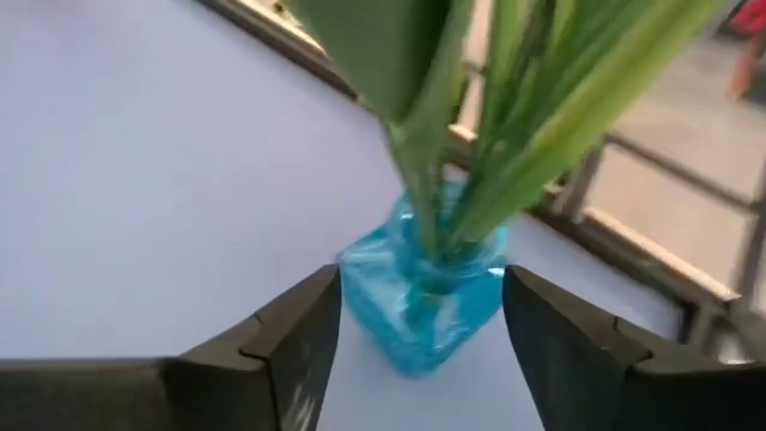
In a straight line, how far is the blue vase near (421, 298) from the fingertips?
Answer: about 6.0 centimetres
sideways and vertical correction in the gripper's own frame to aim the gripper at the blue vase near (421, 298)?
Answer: 0.4 centimetres to the right / 3.6 centimetres down
